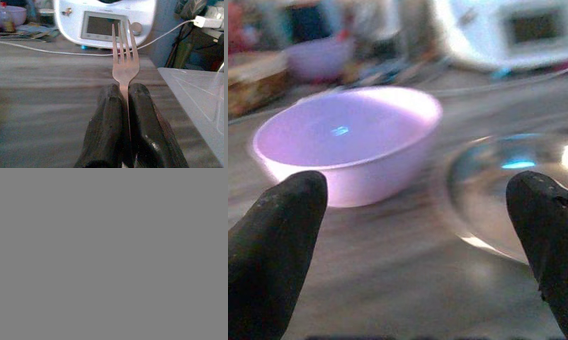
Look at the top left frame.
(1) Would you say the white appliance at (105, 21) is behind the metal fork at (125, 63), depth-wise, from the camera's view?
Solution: yep
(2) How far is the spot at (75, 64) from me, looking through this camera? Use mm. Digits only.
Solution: 335
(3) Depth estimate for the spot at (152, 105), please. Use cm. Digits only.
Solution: 7
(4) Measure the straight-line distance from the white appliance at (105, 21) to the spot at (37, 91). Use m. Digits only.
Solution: 0.27
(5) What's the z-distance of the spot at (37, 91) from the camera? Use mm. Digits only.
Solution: 229
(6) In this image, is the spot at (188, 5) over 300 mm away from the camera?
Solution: yep
